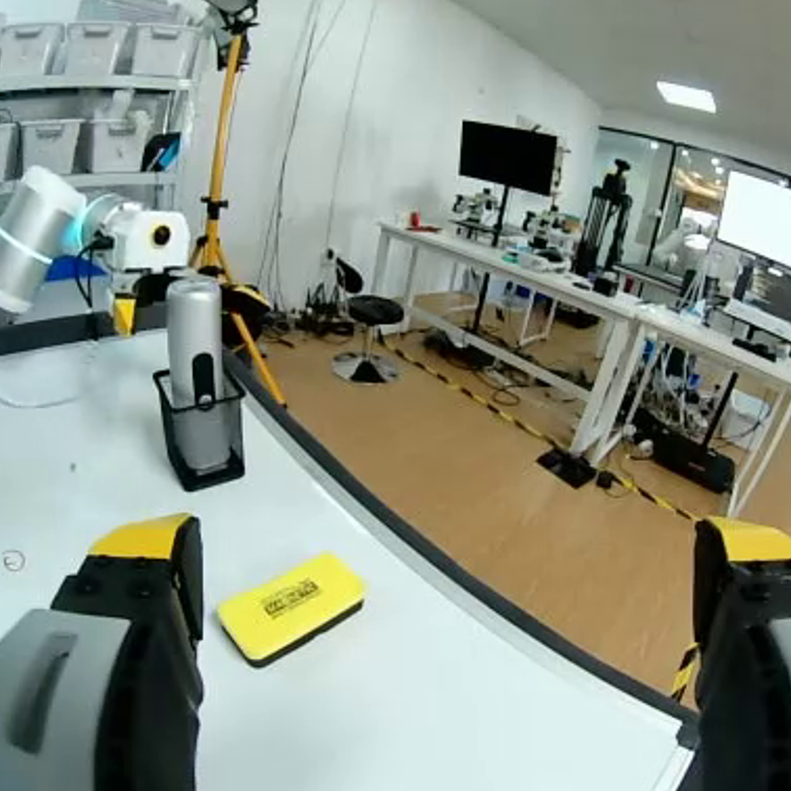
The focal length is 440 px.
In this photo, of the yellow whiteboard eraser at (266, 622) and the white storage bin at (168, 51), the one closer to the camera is the yellow whiteboard eraser.
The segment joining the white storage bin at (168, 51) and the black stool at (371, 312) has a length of 155.1 cm.
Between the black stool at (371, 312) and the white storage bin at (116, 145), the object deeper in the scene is the black stool.
